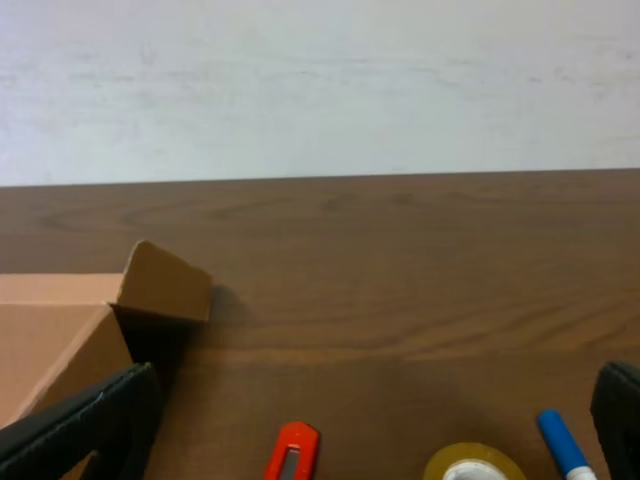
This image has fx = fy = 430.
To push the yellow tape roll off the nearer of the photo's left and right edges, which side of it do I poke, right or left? left
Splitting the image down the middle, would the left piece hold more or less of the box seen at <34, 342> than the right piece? more
